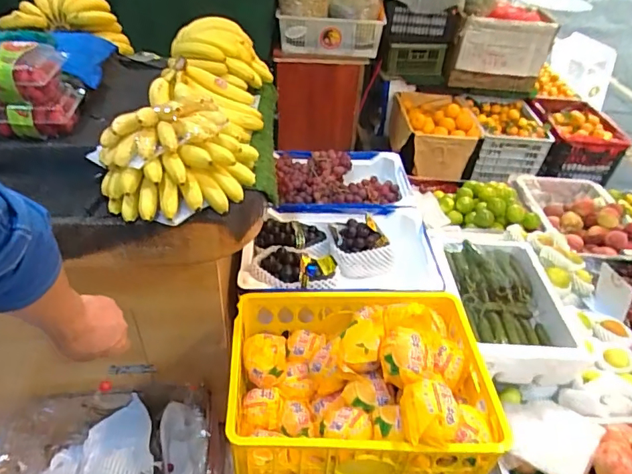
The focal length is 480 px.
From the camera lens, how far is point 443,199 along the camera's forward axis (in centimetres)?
185.4

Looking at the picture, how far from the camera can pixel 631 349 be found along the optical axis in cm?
127.5

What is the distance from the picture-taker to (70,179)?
0.909 m

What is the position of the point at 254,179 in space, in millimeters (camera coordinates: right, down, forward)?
(-122, -114, 962)

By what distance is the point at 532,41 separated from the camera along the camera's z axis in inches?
84.90

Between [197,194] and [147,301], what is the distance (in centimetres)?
36.4

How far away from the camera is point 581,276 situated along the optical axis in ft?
4.839

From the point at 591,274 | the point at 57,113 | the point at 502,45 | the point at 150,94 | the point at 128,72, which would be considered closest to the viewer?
the point at 57,113

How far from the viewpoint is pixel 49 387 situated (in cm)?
128.7

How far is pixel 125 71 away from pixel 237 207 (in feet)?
1.852

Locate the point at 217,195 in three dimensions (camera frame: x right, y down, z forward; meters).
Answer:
(-0.181, -0.077, 0.892)

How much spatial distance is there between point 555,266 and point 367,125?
61.75 inches

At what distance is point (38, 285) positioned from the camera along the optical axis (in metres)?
0.437

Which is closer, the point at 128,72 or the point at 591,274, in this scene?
the point at 128,72

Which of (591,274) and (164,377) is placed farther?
(591,274)

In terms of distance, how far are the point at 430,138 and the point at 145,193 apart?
65.91 inches

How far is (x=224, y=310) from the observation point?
3.857 ft

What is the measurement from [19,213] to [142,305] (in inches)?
29.60

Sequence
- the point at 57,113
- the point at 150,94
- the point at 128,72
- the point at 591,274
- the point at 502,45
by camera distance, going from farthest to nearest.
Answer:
the point at 502,45 > the point at 591,274 > the point at 128,72 > the point at 150,94 > the point at 57,113

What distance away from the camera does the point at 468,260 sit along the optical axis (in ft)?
4.540

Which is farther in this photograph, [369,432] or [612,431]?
[612,431]

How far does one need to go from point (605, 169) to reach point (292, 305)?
1.890 metres

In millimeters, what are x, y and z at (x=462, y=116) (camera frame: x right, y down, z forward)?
(679, -555, 2229)
